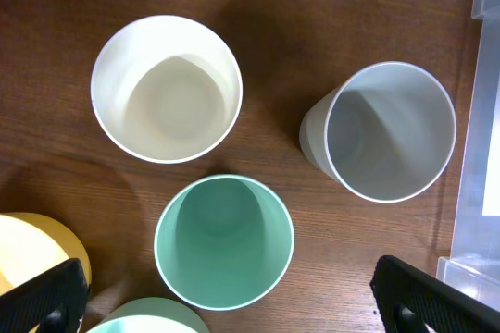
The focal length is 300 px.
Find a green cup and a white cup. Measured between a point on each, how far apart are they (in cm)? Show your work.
Green cup: at (225, 230), depth ≈ 24.8 cm
White cup: at (379, 126), depth ≈ 22.8 cm
Difference across the image ≈ 14.4 cm
Depth difference = 24.8 - 22.8 = 2.0 cm
Distance = sqrt(difference across the image^2 + depth difference^2) = sqrt(14.4^2 + 2.0^2) = 14.5 cm
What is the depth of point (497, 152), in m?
0.257
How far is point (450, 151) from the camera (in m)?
0.166
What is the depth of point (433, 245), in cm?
26.3
